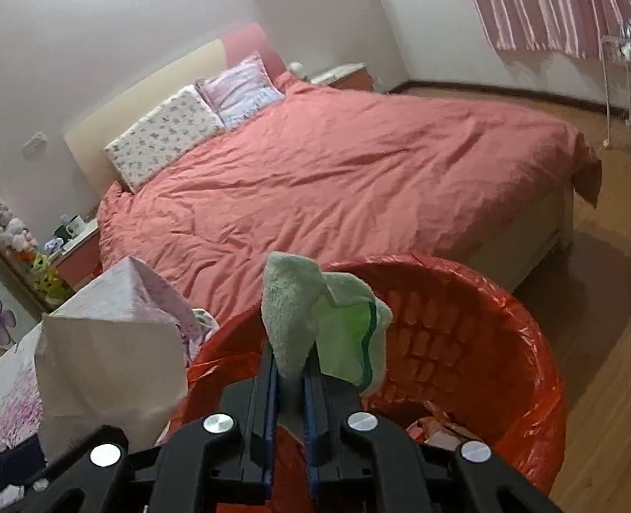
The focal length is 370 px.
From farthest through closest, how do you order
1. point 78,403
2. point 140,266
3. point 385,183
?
point 385,183, point 140,266, point 78,403

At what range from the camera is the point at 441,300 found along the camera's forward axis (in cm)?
28.1

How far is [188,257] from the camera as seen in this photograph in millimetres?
952

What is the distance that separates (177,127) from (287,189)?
3.964 feet

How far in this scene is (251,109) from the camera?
200.8 cm

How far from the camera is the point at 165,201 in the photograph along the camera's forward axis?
1.515 meters

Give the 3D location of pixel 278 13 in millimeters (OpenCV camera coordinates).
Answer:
(-234, -1688, 2138)

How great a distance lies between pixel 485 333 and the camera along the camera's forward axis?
245 millimetres

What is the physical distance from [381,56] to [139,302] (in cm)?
288.2

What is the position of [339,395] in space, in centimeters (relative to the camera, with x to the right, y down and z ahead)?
(0.7, 3.6, 9.1)

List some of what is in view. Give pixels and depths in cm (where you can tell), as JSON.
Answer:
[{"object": "light green cloth", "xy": [310, 326]}, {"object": "white paper", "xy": [108, 367], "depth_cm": 13.4}]

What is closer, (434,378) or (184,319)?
(434,378)

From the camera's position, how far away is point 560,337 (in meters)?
0.834

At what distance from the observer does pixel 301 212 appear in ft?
3.076

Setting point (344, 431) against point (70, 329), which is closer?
point (344, 431)

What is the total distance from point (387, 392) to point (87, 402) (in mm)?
339

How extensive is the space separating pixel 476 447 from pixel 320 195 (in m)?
0.924

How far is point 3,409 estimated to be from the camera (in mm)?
323
